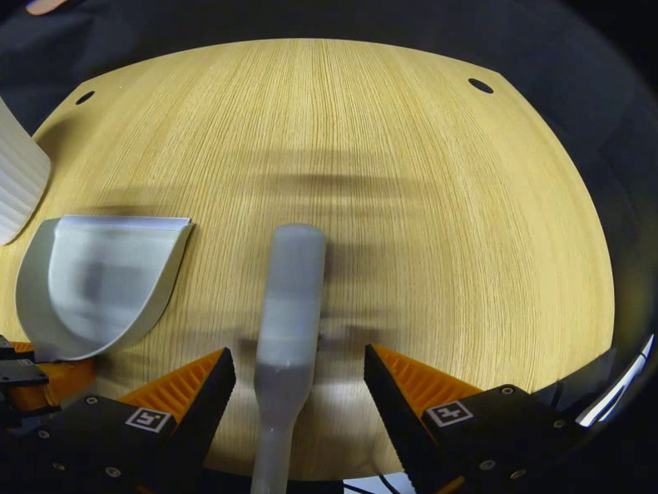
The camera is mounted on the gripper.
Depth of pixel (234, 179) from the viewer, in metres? 0.223 metres
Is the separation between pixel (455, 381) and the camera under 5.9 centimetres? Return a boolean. false
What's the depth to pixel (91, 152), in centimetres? 22.4 centimetres
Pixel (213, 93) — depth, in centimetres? 27.6 centimetres
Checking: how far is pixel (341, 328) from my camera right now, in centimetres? 18.6 centimetres
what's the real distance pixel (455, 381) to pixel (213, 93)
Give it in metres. 0.408 metres
